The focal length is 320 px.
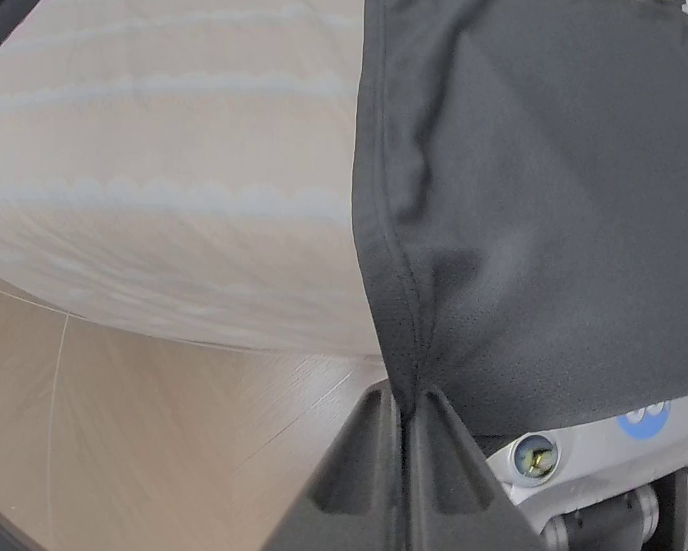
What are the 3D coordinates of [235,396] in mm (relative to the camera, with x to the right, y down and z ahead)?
(-185, 204, 538)

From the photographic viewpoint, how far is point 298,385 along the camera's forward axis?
0.54m

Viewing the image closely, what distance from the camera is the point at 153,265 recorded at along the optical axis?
0.20 m

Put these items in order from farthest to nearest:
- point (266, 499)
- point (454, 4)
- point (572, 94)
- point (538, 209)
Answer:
point (266, 499) → point (454, 4) → point (572, 94) → point (538, 209)

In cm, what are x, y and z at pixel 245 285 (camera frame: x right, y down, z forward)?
(-6.4, 0.7, 21.1)

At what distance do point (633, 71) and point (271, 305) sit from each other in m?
0.36

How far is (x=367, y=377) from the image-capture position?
1.803 ft

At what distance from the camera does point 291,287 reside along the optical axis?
20.6 cm

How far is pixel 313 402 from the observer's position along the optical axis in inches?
21.07

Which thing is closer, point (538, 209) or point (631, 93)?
point (538, 209)

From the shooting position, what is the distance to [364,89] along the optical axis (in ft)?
0.57

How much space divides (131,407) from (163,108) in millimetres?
564

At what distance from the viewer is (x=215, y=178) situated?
0.17m

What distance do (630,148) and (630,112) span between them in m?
0.04

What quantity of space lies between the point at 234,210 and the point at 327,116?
0.07m

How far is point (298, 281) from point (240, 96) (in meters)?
0.12

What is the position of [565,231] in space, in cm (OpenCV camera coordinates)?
(11.1, -2.0, 13.8)

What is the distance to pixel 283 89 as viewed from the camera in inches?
6.88

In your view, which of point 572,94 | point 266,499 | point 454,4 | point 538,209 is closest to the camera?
point 538,209

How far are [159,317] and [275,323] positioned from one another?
13.6cm

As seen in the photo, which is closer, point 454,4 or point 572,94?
point 572,94

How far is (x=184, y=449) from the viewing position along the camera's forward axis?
0.51 metres
